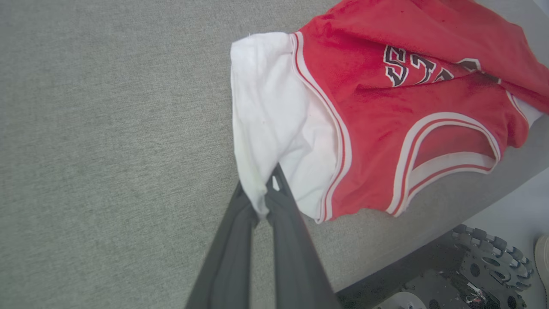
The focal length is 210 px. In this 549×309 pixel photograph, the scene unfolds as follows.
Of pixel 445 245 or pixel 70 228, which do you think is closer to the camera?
pixel 70 228

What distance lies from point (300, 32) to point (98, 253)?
239 mm

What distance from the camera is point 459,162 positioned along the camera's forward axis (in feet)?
0.727

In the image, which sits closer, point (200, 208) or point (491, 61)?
point (200, 208)

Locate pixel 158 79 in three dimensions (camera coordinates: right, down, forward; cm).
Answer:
(-10.0, -5.8, 17.9)

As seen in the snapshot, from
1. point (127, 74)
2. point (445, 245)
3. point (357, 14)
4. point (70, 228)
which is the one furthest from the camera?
point (445, 245)

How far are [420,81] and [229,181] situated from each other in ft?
0.703

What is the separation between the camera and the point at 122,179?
0.153 meters

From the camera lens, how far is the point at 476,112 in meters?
0.229

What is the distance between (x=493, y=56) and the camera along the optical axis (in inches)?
8.82

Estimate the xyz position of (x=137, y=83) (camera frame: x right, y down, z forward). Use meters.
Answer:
(-0.116, -0.053, 0.175)

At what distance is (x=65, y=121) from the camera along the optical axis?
0.156 metres

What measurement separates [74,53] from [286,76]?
18.6 centimetres

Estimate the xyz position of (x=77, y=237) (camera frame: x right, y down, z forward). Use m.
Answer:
(-0.137, 0.063, 0.139)

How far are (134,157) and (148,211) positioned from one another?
0.042 meters

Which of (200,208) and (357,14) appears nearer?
(200,208)

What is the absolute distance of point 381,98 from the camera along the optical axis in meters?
0.210

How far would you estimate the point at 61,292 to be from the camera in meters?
0.130

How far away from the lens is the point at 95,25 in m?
0.187

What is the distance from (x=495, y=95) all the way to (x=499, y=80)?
1.9 cm

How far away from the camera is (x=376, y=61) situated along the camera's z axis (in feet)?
0.673

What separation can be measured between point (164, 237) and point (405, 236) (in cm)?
21.6

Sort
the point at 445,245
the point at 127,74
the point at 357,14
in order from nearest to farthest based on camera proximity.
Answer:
the point at 127,74
the point at 357,14
the point at 445,245
